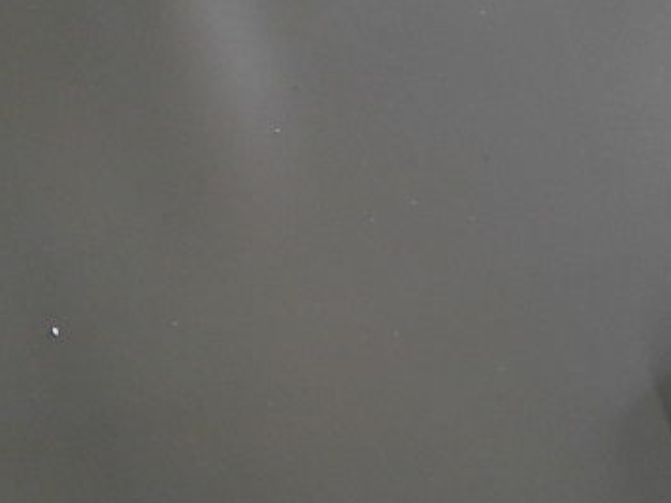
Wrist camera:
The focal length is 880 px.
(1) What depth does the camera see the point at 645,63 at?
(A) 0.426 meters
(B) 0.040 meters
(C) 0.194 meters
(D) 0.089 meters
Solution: (A) 0.426 meters
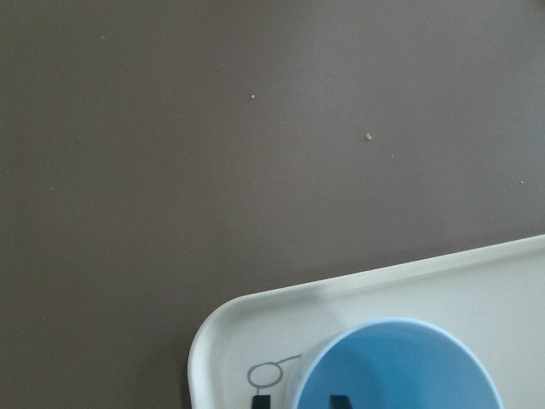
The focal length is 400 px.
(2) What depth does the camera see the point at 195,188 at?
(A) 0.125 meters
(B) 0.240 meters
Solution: (B) 0.240 meters
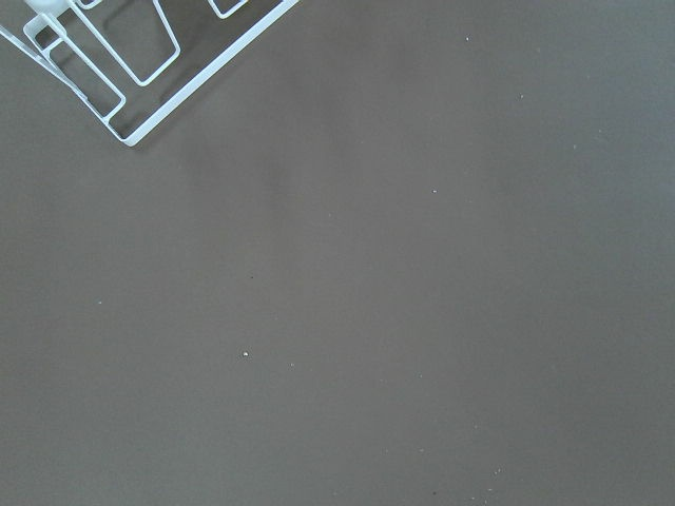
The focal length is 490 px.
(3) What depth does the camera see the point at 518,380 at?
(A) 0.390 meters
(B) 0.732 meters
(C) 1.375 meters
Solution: (A) 0.390 meters
